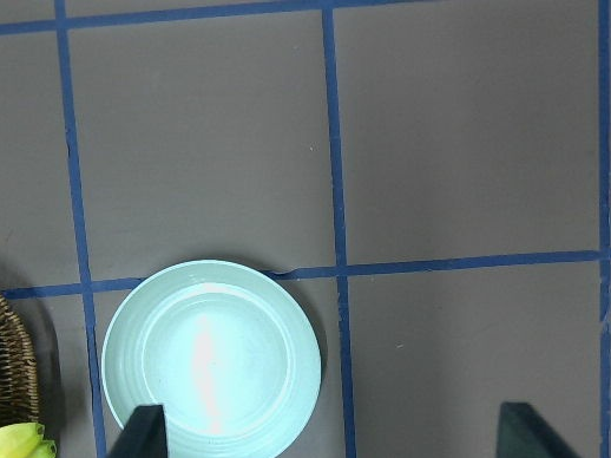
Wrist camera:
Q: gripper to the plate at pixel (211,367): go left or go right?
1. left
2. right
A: 1.
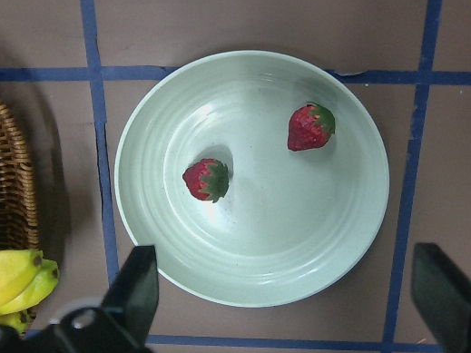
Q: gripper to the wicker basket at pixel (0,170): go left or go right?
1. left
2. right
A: 1.
